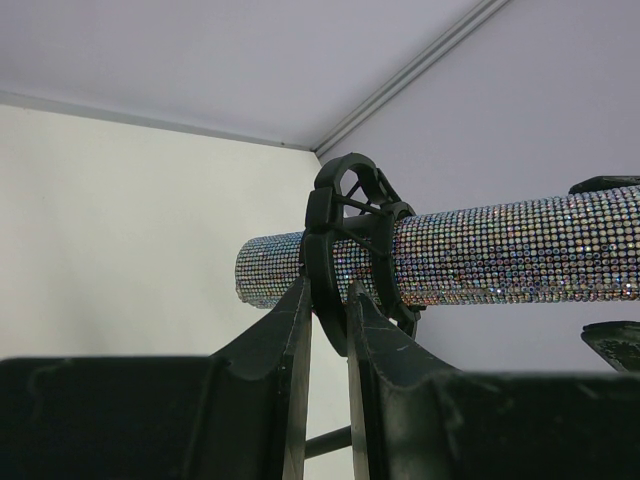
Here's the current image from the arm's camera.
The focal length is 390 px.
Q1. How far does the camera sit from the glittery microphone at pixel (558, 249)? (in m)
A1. That's 0.137 m.

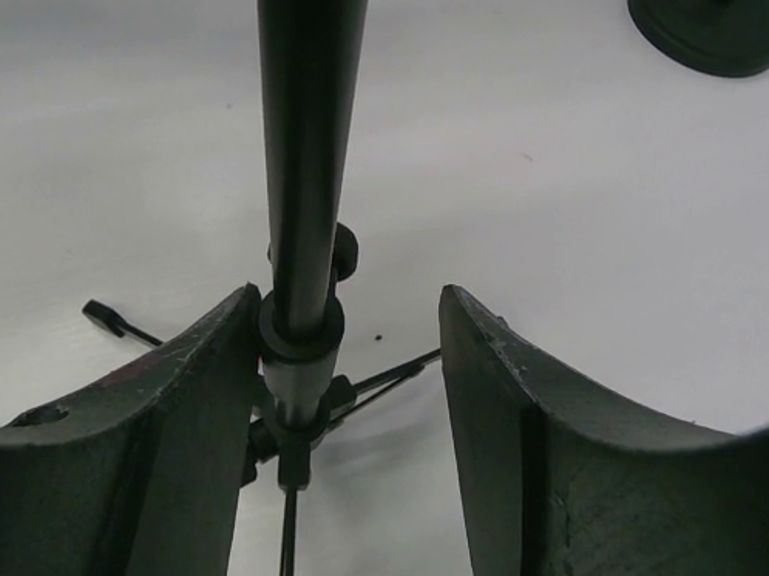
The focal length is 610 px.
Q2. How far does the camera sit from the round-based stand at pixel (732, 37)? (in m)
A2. That's 0.410 m.

